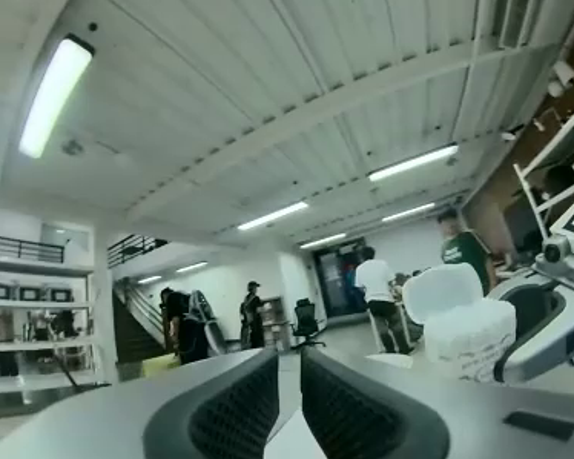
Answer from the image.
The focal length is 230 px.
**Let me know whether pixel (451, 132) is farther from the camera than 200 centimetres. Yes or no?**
Yes

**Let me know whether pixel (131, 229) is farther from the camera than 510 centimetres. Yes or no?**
No

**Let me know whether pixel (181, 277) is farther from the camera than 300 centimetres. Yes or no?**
Yes

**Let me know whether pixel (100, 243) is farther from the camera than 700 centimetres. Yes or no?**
No

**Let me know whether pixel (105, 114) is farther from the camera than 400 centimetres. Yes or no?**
No

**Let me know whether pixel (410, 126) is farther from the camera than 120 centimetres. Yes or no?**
Yes

